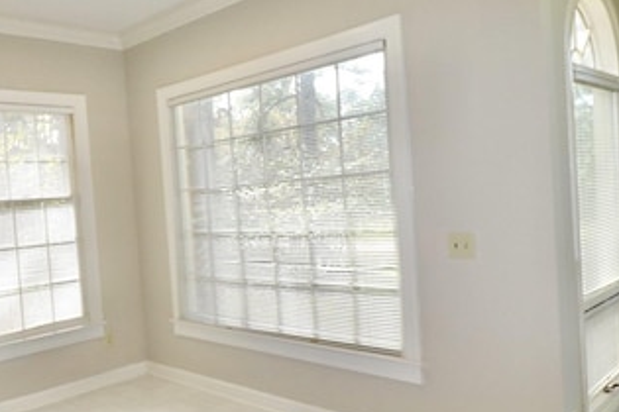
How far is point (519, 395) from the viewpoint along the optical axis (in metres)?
2.77

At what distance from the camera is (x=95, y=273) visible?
416 centimetres

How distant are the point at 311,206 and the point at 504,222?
1.09 meters

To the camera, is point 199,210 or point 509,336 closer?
point 509,336

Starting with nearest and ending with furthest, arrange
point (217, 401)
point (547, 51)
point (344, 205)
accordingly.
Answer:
point (547, 51), point (344, 205), point (217, 401)

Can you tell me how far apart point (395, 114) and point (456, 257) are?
761mm

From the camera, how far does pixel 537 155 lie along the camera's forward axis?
267cm

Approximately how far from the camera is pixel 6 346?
11.8 ft

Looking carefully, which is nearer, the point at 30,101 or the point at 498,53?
the point at 498,53

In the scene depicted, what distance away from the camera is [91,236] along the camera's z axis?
414cm

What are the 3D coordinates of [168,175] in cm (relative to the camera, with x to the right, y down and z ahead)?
(-106, -22, 422)

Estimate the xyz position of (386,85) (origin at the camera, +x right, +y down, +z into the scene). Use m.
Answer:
(0.36, -0.60, 3.07)

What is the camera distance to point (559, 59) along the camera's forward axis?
9.18 ft

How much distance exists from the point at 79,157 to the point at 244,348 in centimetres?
183

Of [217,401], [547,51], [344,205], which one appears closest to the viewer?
[547,51]

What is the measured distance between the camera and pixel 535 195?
2685mm

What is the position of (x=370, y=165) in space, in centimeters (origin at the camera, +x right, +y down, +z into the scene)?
(30, -21, 319)

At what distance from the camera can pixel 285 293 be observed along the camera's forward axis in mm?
3624

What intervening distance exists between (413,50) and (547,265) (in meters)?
1.17

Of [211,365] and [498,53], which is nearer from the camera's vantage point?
[498,53]

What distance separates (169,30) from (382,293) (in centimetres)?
239

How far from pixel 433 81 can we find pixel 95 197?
257cm

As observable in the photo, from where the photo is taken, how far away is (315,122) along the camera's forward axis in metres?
3.39
